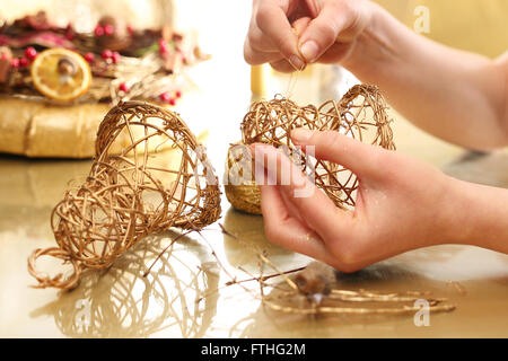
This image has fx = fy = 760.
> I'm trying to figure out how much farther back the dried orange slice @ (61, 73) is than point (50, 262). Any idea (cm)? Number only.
20.6
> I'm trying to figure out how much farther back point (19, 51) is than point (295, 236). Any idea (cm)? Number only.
29.1
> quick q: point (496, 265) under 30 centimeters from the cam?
no
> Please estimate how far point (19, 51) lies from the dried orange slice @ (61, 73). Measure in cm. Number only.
6.8
